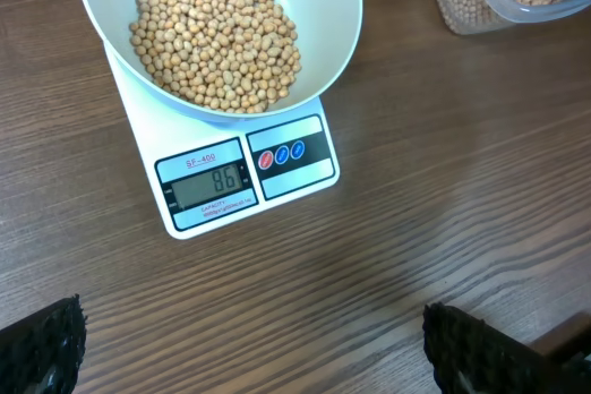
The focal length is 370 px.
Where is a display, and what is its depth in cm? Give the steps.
Location: (213, 183)
Edge pixels: (176, 196), (239, 175)
Apparent size = √((239 − 176)² + (196 − 175)²) = 66 px
Physical size ≈ 5.1 cm
Distance from the camera = focal length × physical size ÷ apparent size = 370 × 5.1 ÷ 66 = 28.6 cm
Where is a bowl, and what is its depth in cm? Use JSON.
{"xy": [324, 8], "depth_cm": 26.4}
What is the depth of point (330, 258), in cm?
32.2
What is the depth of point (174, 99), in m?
0.194
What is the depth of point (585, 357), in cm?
36.6
